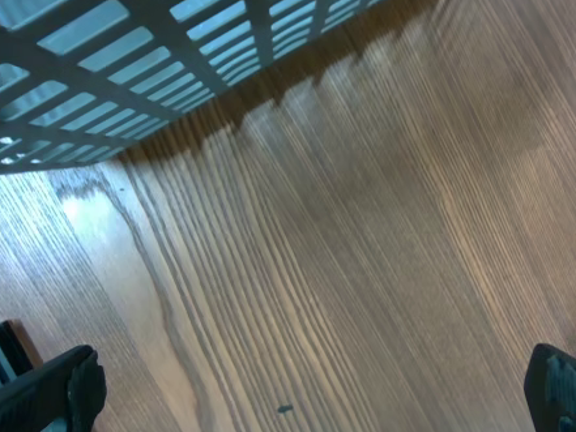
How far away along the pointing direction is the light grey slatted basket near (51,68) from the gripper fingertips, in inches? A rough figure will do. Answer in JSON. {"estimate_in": 3}
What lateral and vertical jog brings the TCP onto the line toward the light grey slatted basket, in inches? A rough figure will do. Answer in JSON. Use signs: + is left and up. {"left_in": 3, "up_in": 2}
